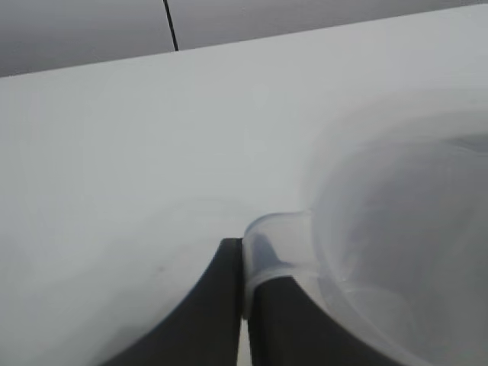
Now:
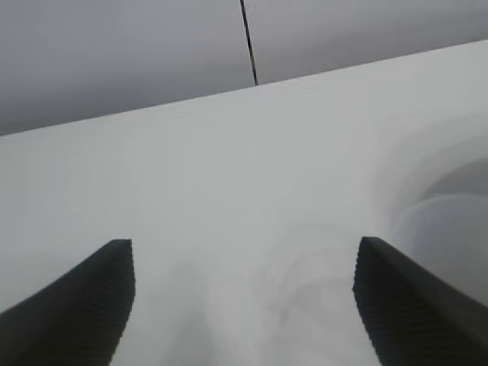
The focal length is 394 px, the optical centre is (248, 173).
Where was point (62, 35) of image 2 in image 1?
out of view
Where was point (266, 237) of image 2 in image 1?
[168, 251]
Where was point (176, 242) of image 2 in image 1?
[43, 258]
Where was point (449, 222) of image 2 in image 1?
[402, 230]
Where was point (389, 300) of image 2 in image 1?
on the gripper
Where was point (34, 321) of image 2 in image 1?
on the gripper
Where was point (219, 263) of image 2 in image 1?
[99, 289]
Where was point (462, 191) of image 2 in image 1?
[417, 190]
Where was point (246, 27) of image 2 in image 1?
out of view
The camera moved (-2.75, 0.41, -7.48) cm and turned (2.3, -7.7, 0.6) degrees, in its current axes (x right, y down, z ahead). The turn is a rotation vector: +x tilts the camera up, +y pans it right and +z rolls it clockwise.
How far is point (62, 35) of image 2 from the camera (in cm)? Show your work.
Match in image 1: out of view, so can't triangulate
Depth by eye ≈ 49.0 cm
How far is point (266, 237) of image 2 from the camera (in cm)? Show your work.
Match in image 1: (168, 251)
Lens distortion: small
With the camera's turn undone = (168, 251) rotated by (-2.3, 7.7, -0.6) degrees = (222, 267)
Shift in x = 222 - 266 = -44 px
Pixels from centre = 222 - 248 = -26 px
Depth = (focal length × move right - pixels from centre × move ahead) / shift = (394 × (-2.75) - (-26) × (-7.48)) / (-44) = (-1083.5 - 194.48) / (-44) = -1277.98 / (-44) = 29.0 cm
